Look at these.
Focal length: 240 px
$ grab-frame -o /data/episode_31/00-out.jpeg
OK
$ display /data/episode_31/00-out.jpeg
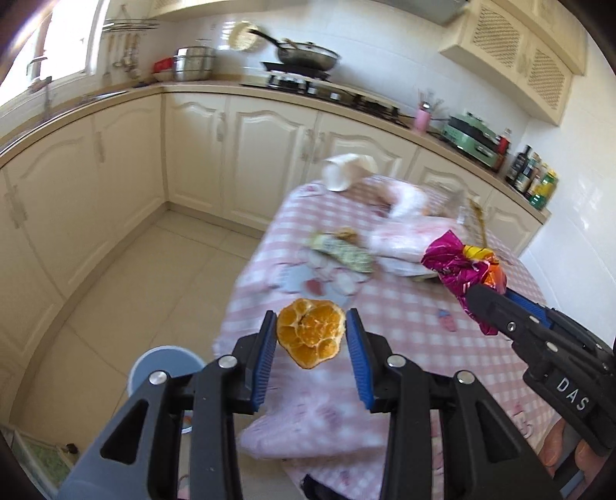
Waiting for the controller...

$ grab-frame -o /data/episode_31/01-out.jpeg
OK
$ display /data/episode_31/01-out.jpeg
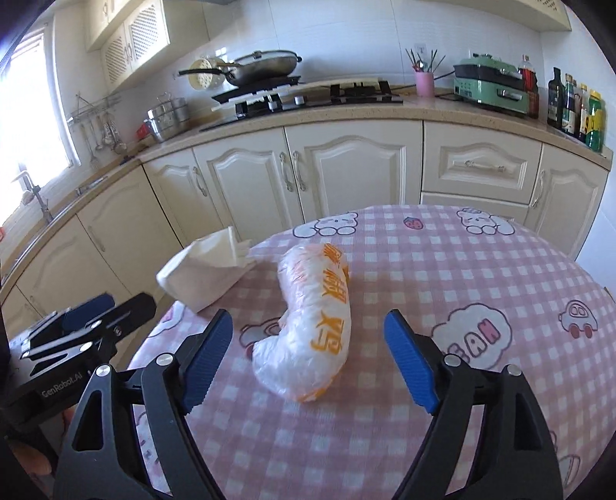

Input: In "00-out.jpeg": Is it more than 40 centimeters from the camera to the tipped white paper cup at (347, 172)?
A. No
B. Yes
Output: A. No
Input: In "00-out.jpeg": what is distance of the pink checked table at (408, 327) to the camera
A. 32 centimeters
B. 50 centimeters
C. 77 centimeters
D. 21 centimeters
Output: D. 21 centimeters
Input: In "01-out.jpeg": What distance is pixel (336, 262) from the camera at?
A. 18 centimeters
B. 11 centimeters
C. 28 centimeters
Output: A. 18 centimeters
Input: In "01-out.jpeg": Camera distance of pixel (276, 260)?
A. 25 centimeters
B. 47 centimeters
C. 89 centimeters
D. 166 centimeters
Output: A. 25 centimeters
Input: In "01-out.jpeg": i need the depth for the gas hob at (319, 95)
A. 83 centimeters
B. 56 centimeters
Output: A. 83 centimeters
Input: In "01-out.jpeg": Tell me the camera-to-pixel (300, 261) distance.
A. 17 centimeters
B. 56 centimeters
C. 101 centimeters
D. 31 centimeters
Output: A. 17 centimeters
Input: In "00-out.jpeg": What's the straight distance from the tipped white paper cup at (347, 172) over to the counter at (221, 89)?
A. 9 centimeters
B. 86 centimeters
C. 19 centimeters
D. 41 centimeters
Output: B. 86 centimeters
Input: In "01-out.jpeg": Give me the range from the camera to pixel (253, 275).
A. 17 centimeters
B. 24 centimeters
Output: B. 24 centimeters
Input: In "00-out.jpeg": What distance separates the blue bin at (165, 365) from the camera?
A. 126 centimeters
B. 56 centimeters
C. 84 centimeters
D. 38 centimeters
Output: B. 56 centimeters
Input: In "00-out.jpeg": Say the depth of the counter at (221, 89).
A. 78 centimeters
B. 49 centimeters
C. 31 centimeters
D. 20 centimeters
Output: A. 78 centimeters
